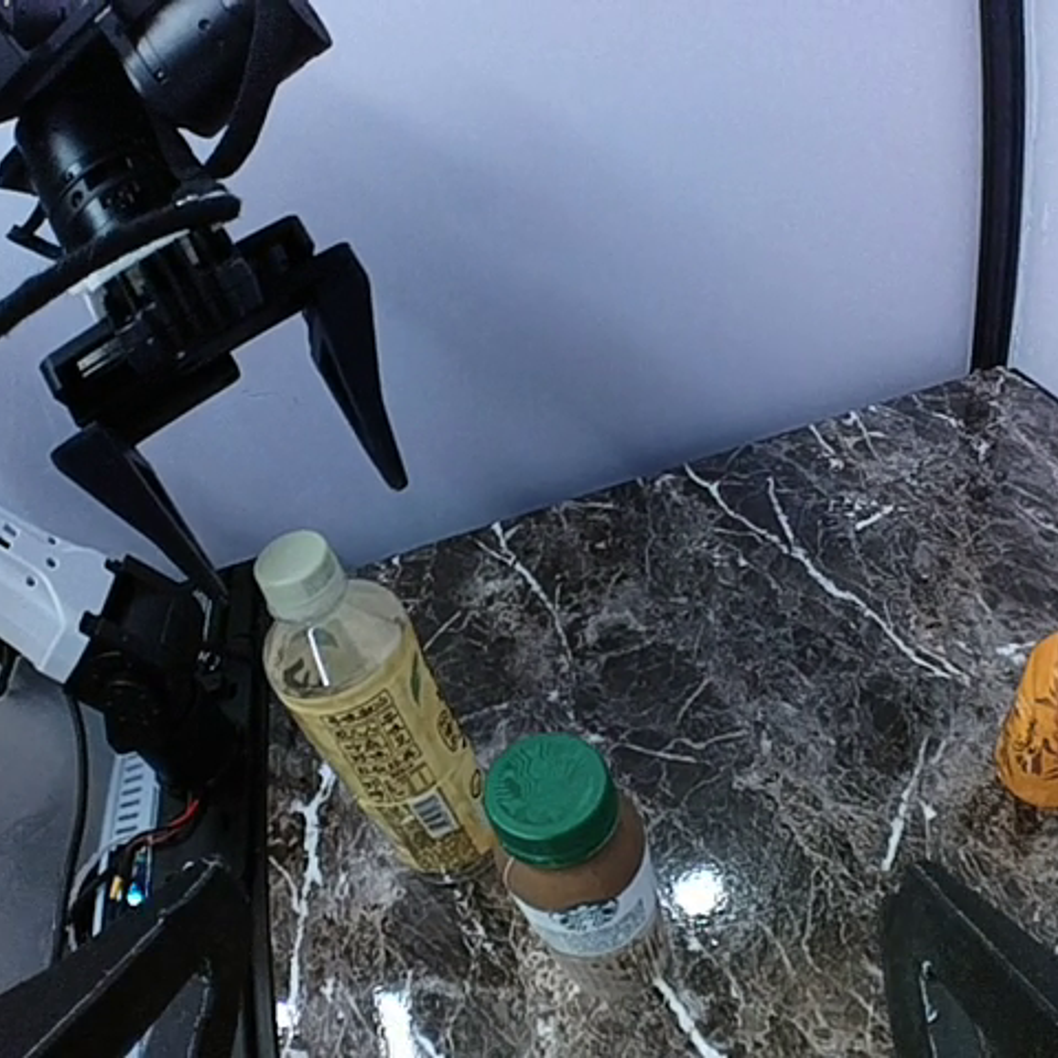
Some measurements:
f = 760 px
Please work out how wide the cap at pixel (549, 799) is. Answer in centimetres. A rough figure will do. Spell it out.
Answer:
Four centimetres
Which is the closer of the two, the bottle at pixel (344, 662) or the cap at pixel (549, 799)?
Answer:
The cap
